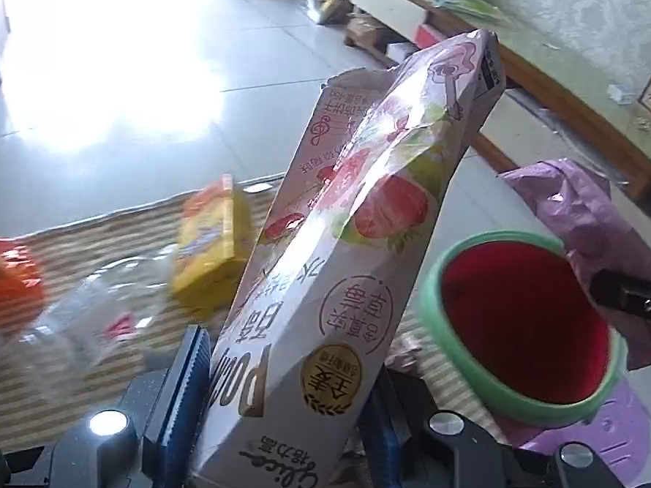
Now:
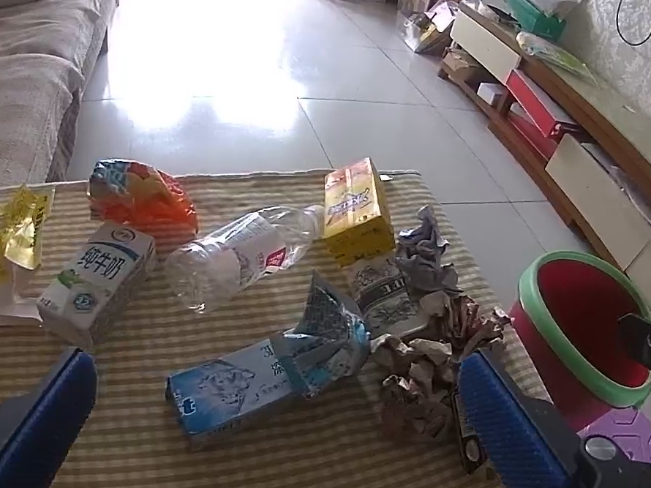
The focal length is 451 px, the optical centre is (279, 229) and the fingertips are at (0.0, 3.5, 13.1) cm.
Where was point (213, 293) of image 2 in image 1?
[63, 377]
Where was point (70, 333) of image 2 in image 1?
out of view
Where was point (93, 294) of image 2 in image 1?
out of view
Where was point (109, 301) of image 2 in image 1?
out of view
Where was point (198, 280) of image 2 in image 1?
[36, 372]
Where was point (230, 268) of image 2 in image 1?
[66, 354]
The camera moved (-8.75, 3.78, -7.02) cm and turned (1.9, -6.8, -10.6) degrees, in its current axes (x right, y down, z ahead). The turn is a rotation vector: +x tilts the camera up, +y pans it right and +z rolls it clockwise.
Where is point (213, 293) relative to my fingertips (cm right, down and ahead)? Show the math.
Same point in image 1: (63, 377)
Lens distortion: too large to triangulate
Depth by eye ≈ 36.0 cm
Right of the camera = (x - centre x) × depth / focal length = (213 - 279) × 36.0 / 451 = -5.3 cm
Down from the camera = (y - centre y) × depth / focal length = (293 - 229) × 36.0 / 451 = 5.1 cm
From the fingertips = (right, down, depth) - fingertips = (-5.3, 5.1, 36.0) - (0.0, 3.5, 13.1) = (-5.3, 1.6, 22.9) cm
Between the fingers? no
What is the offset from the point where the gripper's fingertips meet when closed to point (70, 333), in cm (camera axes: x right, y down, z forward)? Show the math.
Same point in image 1: out of view, so can't triangulate
Depth by eye ≈ 32.3 cm
Right of the camera ≈ -16.5 cm
Down from the camera ≈ 8.3 cm
From the fingertips = (right, down, depth) - fingertips = (-16.5, 8.3, 32.3) - (0.0, 3.5, 13.1) = (-16.5, 4.8, 19.2) cm
Between the fingers? no
